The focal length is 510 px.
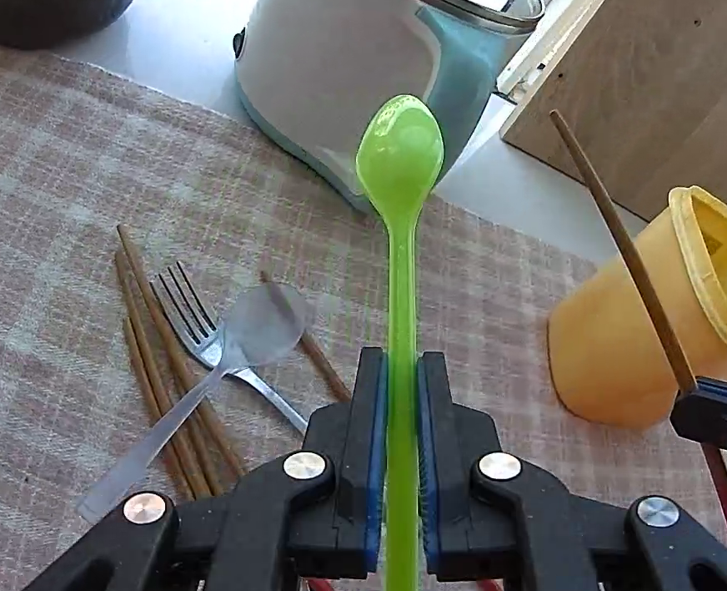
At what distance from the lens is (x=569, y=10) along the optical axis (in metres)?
0.389

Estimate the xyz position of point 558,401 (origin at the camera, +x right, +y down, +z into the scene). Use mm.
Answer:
(129, 74, 325)

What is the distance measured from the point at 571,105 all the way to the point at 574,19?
0.265 feet

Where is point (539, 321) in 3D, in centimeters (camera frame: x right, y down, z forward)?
(12.6, 2.1, 35.4)

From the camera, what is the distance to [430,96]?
229mm

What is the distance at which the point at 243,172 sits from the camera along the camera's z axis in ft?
0.984

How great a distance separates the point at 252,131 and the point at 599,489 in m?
0.332

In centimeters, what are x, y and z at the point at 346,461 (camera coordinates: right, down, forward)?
(-0.3, 2.8, 8.4)

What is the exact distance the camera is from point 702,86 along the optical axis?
38.7 centimetres

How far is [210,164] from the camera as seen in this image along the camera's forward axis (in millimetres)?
293

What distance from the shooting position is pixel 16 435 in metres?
0.181

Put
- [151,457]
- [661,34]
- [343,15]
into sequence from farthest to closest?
1. [661,34]
2. [343,15]
3. [151,457]

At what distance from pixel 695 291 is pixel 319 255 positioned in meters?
0.209

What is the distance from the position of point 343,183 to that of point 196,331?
0.435ft

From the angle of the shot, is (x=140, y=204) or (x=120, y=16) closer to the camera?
(x=140, y=204)

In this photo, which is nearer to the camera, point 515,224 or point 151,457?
point 151,457

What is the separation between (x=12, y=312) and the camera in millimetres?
202

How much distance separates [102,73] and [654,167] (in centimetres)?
51.1

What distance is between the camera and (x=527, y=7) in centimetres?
26.0

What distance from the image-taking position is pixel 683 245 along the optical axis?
9.19 inches

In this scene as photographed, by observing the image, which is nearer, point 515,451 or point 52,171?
point 52,171

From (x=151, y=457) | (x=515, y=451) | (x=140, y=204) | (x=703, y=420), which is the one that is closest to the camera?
(x=703, y=420)

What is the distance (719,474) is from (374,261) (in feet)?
0.738
